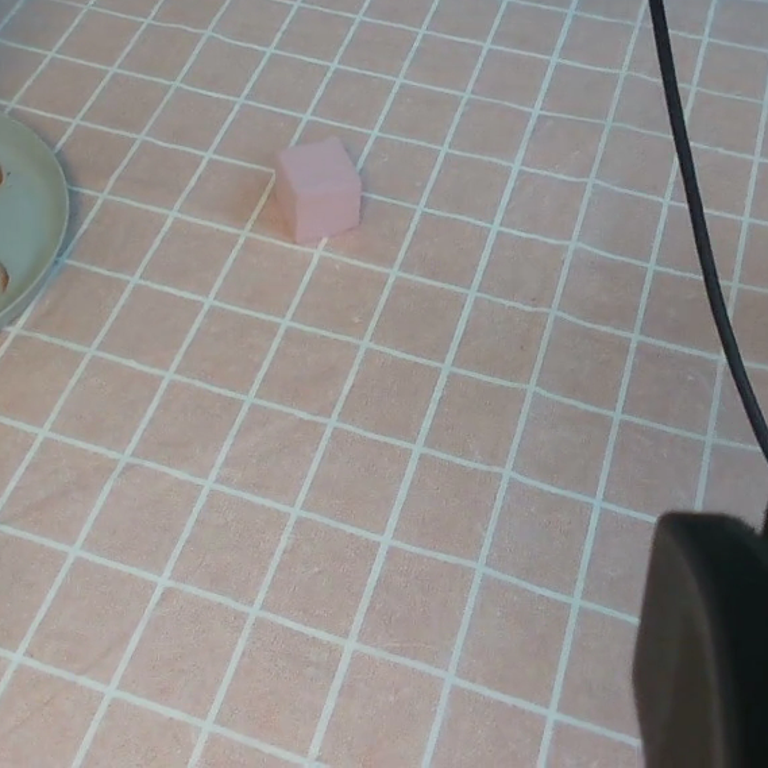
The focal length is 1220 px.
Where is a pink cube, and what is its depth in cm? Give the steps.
Pixel: (319, 189)
Edge pixels: (302, 144), (332, 235)
Size in the image = sqrt((332 - 302)^2 + (235 - 144)^2) = 96 px
Physical size: about 5.2 cm
Depth = focal length * physical size / size in the image = 1220 * 5.2 / 96 = 66.1 cm
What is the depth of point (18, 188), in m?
0.67
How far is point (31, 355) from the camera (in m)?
0.59
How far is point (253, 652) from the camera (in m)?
0.49
